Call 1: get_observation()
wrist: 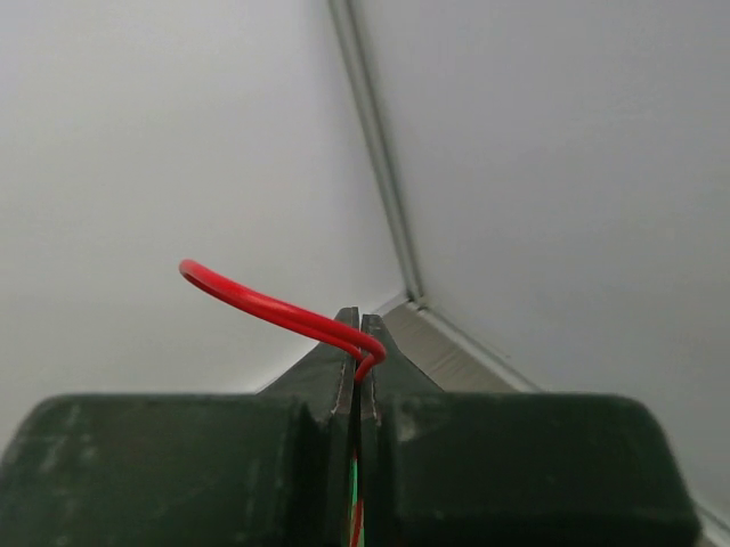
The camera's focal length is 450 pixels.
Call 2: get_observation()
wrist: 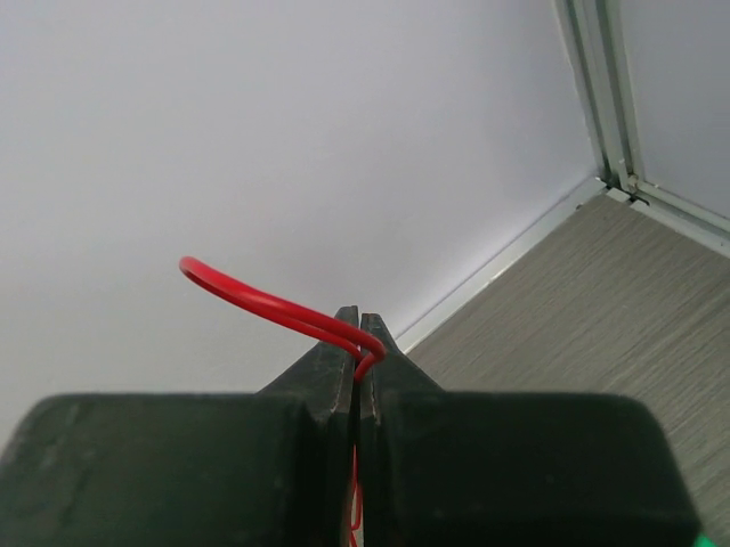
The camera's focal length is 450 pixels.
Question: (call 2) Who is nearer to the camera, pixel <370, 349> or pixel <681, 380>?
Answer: Pixel <370, 349>.

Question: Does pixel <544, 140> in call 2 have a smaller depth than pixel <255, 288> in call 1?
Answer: Yes.

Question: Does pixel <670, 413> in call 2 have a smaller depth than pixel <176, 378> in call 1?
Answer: Yes.

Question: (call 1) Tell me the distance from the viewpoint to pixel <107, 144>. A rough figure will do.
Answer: Around 484 mm.

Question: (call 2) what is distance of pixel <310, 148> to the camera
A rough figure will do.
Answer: Around 342 mm.

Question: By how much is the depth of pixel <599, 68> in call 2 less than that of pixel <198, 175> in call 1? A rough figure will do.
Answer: 171 mm.

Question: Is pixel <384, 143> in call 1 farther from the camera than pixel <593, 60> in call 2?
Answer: Yes.

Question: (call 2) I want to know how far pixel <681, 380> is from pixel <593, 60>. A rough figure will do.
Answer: Around 265 mm.

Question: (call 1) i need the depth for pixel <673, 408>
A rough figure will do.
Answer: Around 437 mm.

